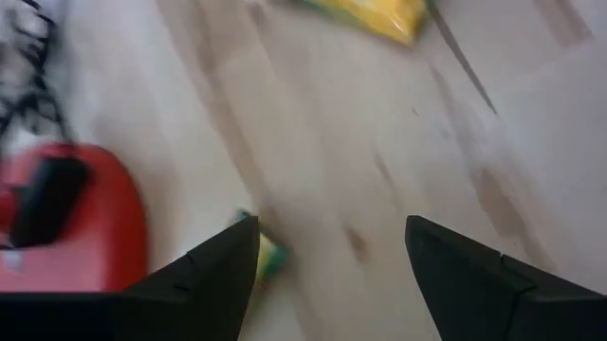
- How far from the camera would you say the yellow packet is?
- 136 millimeters
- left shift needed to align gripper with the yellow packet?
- no
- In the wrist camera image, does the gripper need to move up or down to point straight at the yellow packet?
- up
